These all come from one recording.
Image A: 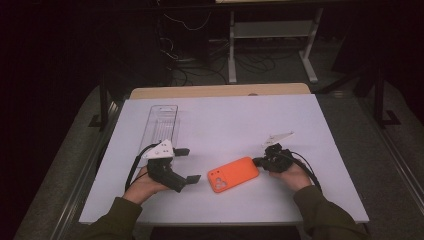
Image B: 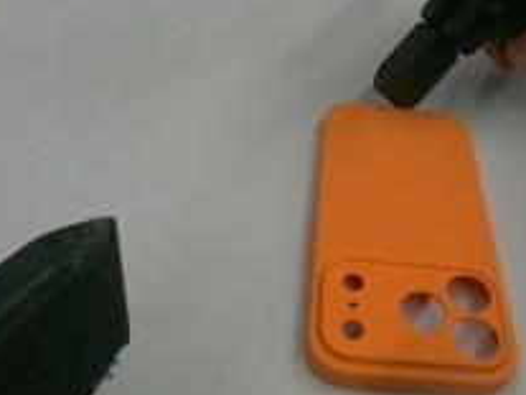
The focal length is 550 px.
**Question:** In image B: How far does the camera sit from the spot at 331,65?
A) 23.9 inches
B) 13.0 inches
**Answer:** B

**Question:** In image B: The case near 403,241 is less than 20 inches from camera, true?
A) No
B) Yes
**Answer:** B

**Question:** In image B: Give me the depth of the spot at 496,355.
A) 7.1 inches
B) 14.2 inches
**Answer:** A

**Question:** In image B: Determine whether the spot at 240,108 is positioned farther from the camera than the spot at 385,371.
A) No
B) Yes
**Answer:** B

